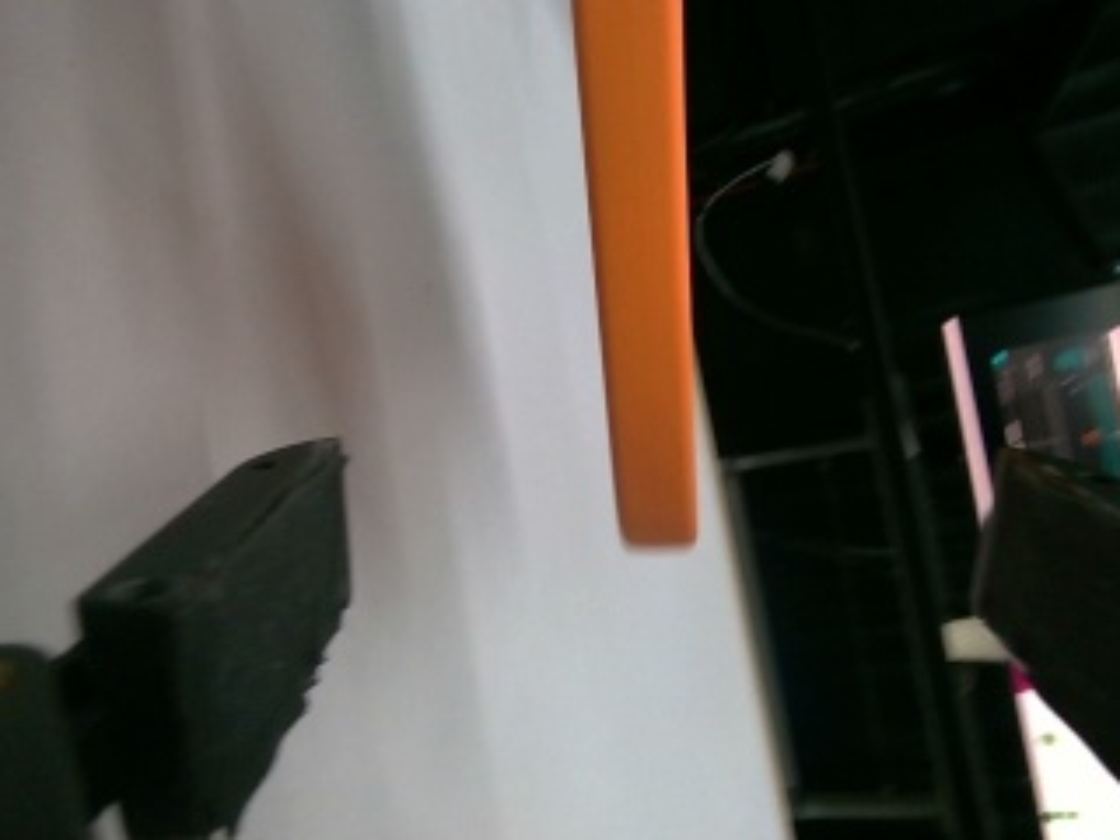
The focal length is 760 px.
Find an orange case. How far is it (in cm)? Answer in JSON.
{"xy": [631, 78], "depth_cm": 8.3}
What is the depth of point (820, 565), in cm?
177.1
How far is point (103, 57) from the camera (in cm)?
12.9
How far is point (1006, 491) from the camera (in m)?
0.086
